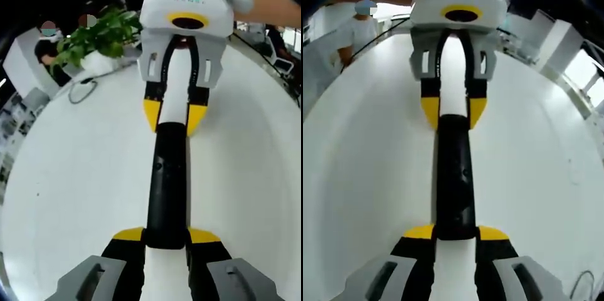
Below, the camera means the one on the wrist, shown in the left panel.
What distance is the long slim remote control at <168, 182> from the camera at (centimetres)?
12.5 centimetres
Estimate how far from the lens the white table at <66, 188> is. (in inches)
7.7 inches
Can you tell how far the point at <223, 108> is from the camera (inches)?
7.4 inches
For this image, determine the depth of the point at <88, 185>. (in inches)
7.2 inches
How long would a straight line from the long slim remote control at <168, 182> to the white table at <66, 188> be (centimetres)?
18.4 centimetres
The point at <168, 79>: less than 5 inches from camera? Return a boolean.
False
